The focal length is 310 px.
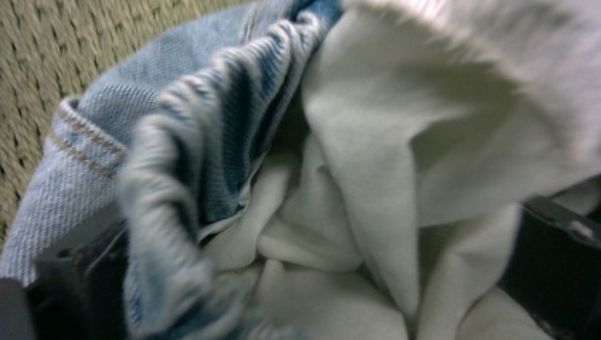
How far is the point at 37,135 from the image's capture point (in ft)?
0.474

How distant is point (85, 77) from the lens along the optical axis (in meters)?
0.151

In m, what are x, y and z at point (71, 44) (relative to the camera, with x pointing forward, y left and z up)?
(0.156, 0.117, 0.064)

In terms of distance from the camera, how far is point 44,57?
15.5 cm

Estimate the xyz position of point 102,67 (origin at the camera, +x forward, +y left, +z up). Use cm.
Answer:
(15.3, 9.9, 5.2)

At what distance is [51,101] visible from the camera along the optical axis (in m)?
0.149

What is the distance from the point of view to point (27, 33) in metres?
0.157

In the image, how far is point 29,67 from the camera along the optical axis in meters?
0.154

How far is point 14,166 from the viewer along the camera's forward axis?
0.463 feet

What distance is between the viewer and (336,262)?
3.25 inches

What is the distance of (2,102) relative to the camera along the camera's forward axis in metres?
0.149

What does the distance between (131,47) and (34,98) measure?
5.2 cm

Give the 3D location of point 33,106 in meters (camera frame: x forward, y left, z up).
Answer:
(0.148, 0.130, 0.031)
